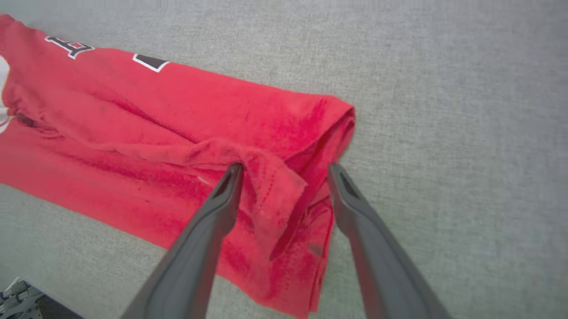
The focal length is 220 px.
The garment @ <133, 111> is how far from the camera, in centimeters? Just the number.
15.9

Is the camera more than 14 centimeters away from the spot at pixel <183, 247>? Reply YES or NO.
NO

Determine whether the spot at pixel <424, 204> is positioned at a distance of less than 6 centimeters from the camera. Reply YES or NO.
NO

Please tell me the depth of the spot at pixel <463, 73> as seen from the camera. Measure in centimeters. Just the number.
13.4

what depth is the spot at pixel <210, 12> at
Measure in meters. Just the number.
0.189

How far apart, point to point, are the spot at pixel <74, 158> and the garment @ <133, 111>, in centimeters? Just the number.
6.1

